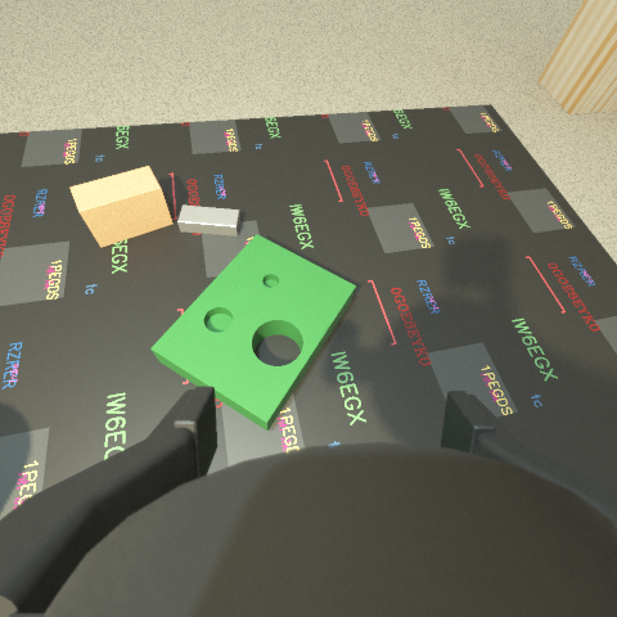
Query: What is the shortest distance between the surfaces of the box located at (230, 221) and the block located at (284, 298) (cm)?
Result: 2.9 centimetres
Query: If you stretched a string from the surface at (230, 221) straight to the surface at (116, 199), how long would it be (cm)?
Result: 10.2 centimetres
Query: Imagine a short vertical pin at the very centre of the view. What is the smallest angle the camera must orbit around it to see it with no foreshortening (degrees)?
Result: 59 degrees
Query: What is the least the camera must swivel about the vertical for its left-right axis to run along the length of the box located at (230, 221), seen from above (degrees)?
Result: 2 degrees
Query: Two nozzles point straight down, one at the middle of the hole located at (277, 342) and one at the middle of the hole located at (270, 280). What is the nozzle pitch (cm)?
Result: 6.0 centimetres
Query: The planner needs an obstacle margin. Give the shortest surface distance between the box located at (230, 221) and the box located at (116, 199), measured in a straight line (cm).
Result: 1.0 centimetres
